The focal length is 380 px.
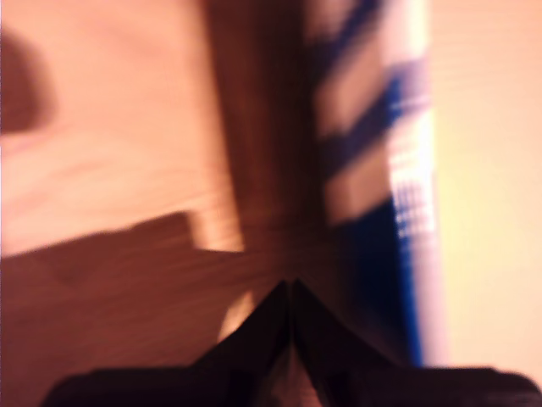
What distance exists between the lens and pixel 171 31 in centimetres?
15.2

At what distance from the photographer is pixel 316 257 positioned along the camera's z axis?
0.185m

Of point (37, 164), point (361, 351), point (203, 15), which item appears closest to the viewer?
point (361, 351)

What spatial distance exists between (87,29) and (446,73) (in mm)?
177

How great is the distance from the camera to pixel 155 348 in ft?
0.463

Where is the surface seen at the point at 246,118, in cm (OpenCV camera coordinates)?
(-1.6, -4.2, 17.3)

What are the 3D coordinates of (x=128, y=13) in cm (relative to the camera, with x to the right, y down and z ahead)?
(-5.5, -7.1, 13.8)

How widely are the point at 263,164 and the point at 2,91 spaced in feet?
0.327

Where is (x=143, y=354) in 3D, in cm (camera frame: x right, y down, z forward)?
(-4.9, 5.2, 13.8)

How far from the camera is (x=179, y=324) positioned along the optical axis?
0.486 ft

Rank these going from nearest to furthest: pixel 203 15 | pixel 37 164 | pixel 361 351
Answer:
pixel 361 351 < pixel 37 164 < pixel 203 15

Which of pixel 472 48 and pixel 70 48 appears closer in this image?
pixel 70 48

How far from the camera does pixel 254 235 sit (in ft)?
0.572

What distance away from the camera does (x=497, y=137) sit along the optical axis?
221 mm

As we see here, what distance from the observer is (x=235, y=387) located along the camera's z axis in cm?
6.0

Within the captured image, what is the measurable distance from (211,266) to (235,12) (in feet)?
0.367

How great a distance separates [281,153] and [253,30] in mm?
56

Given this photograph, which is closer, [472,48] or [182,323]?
[182,323]

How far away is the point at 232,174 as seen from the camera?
0.549 feet

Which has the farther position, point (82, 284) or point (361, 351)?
point (82, 284)

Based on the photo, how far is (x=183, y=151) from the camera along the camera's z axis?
0.153 m

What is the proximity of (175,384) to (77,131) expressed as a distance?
10.0 centimetres

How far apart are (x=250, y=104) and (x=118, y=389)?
141 millimetres
